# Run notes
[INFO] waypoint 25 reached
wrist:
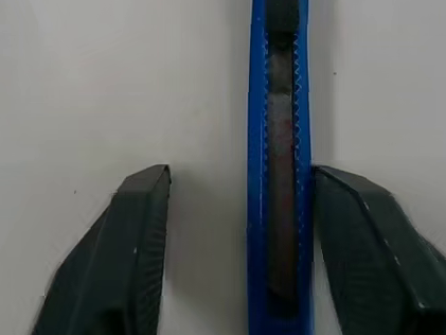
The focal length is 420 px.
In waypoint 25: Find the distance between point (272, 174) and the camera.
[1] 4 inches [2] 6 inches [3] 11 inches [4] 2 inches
1
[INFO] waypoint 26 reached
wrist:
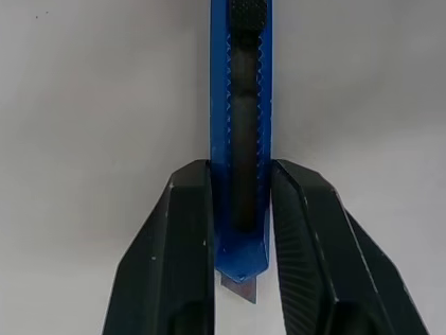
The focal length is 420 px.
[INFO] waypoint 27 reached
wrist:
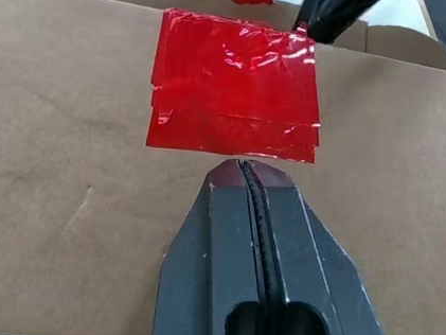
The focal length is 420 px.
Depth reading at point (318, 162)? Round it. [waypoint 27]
5 inches.
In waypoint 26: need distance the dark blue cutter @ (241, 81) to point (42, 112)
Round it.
2 inches.
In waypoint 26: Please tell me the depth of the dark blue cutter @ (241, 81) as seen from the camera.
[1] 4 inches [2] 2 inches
1
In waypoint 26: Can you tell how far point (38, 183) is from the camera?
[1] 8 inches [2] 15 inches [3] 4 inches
3
